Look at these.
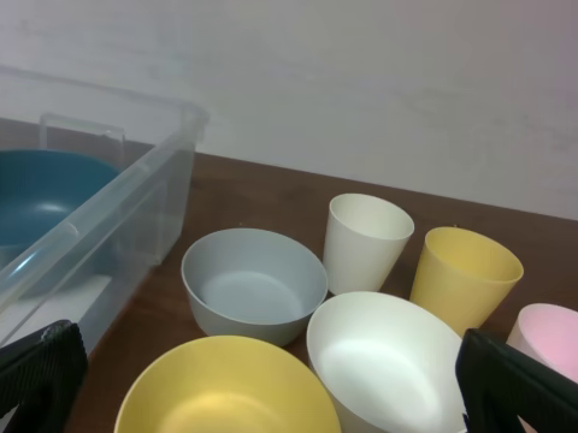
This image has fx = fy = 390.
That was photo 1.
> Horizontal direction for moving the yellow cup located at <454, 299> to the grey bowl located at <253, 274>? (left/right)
Left
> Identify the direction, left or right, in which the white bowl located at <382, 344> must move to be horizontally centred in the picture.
Left
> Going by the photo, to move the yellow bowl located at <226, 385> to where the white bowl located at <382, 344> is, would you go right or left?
Right
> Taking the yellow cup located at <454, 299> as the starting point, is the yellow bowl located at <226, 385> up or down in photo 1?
Down
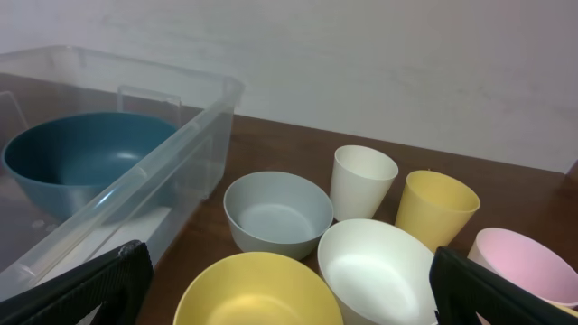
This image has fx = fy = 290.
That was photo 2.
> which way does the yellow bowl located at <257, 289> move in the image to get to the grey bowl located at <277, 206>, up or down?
Up
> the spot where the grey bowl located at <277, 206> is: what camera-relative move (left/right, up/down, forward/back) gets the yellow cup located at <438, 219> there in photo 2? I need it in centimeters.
Left 16.7 centimeters, up 0.2 centimeters and forward 8.2 centimeters
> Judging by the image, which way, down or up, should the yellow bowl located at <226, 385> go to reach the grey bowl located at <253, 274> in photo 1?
Up
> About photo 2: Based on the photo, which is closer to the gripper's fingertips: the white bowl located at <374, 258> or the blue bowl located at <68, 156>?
The white bowl
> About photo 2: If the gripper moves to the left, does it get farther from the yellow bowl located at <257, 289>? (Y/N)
N
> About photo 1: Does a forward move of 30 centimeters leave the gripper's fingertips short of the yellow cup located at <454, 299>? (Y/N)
N
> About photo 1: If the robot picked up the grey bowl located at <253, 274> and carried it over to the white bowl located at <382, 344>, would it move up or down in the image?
Down
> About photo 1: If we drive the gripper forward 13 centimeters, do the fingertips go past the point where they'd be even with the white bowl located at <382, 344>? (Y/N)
N
